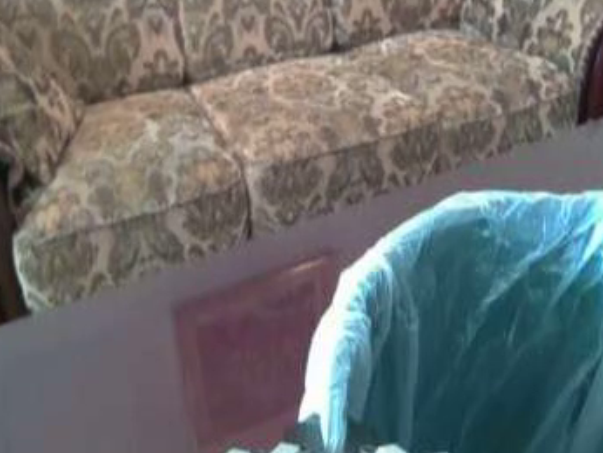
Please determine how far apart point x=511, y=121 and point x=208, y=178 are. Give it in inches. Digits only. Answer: 35
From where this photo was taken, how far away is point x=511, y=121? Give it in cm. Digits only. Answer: 167
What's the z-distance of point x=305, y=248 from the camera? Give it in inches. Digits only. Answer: 40
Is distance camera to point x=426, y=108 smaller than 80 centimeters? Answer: no
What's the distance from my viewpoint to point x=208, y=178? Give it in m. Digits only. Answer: 1.39
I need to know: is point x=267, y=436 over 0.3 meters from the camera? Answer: yes
